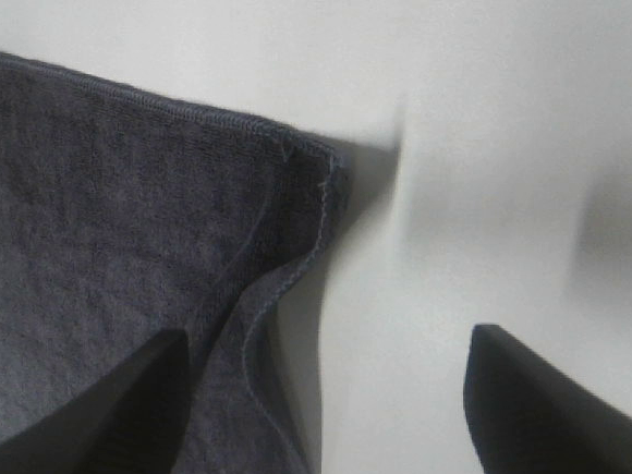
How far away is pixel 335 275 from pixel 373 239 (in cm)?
2.0

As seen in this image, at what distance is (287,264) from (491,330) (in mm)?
90

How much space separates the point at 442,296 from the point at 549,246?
0.035 metres

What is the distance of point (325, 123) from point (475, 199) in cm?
5.7

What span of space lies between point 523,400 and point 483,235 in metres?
0.068

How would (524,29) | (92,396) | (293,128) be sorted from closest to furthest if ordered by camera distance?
(92,396) < (524,29) < (293,128)

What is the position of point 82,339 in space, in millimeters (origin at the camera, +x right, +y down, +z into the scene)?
(-119, 52, 284)

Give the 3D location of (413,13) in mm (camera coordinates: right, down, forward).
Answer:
(28, -64, 155)

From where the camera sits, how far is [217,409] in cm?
22.9

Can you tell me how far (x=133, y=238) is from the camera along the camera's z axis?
0.245m

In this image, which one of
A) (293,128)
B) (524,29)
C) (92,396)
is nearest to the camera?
(92,396)

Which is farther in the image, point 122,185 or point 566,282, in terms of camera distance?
point 122,185

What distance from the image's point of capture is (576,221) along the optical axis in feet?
0.458

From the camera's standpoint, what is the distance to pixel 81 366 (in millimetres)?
291

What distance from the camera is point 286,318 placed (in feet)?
0.661

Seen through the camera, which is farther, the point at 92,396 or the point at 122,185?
the point at 122,185

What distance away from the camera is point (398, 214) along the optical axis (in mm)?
167

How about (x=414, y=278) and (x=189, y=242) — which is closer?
(x=414, y=278)

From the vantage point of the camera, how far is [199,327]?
0.224 m

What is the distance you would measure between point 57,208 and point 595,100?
0.241 metres

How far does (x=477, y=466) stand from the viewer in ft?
0.570

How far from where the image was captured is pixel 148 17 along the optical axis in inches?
8.37

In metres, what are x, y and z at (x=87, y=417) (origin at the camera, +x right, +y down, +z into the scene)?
(-0.033, 0.027, 0.082)
